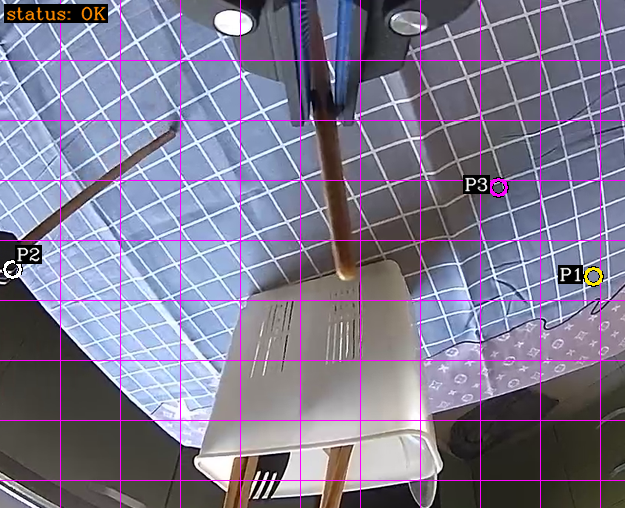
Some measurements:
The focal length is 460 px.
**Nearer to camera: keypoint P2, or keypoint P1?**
Keypoint P2

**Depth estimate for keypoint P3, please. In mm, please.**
302mm

